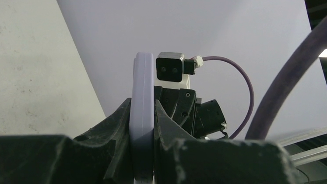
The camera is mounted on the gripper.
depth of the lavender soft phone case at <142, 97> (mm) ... 103
